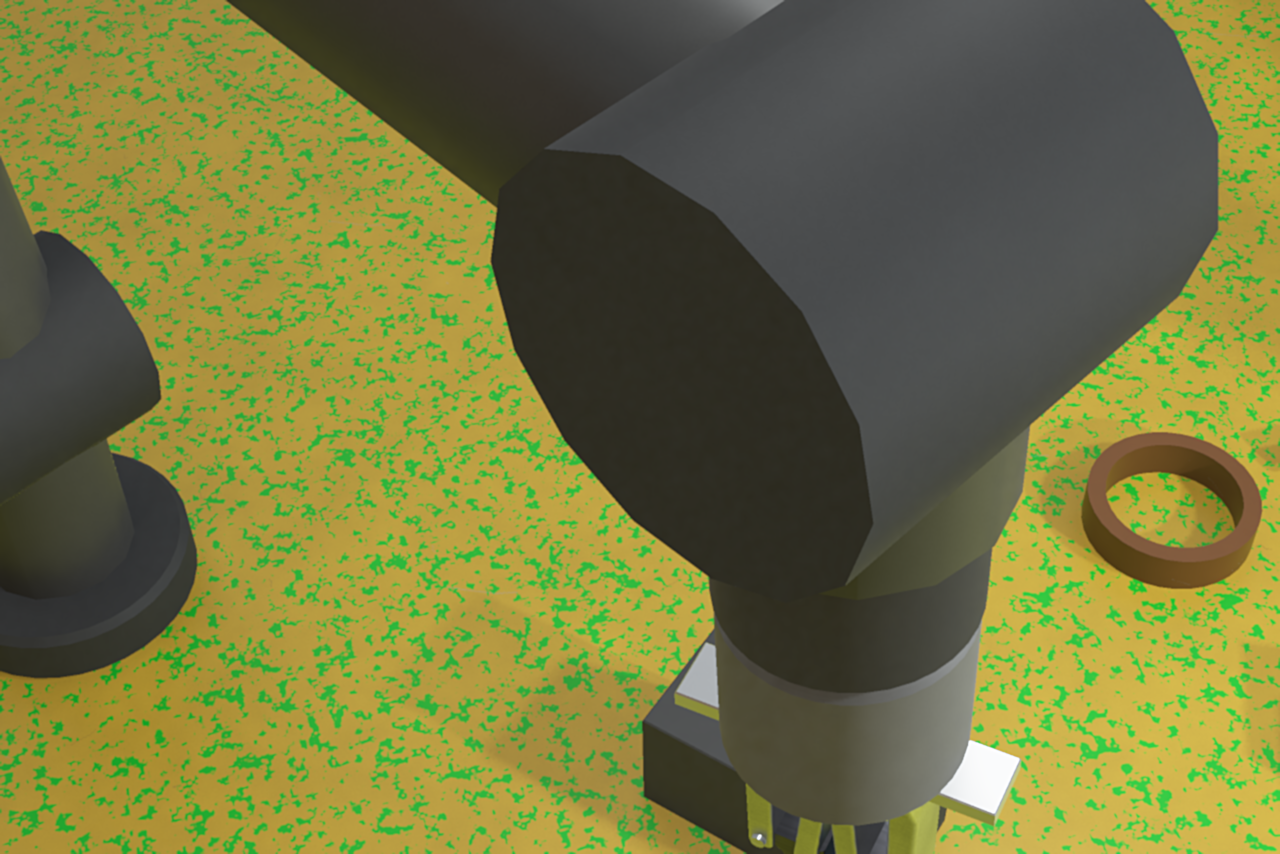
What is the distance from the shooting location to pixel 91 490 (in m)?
1.024

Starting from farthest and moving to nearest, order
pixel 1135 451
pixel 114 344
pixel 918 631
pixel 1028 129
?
pixel 1135 451
pixel 114 344
pixel 918 631
pixel 1028 129

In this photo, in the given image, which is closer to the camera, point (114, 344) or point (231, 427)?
point (114, 344)

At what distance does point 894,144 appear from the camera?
14.75 inches

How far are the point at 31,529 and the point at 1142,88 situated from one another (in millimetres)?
749

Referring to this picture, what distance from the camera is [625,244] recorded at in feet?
1.258

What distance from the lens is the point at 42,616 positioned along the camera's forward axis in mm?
1049

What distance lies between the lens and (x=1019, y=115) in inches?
15.22

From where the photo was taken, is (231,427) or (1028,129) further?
(231,427)

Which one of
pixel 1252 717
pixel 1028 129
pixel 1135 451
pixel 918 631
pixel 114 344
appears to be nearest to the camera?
pixel 1028 129

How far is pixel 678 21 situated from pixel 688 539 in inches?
4.32

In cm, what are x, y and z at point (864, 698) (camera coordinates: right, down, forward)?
(5.5, 6.7, 48.8)

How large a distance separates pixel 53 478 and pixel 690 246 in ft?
2.303

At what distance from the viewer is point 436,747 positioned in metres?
1.032

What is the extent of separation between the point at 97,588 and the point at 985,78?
77.7 cm

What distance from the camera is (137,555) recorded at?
1.076 m

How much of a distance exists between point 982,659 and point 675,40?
2.324 feet

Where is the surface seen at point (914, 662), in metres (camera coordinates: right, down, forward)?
(0.066, 0.057, 0.479)

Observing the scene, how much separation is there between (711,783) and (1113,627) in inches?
10.23

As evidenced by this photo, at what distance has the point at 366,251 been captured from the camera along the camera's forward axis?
50.87 inches

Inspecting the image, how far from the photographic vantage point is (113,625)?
1.048 metres

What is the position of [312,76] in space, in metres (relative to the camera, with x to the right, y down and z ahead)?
(-0.234, -0.250, 1.419)
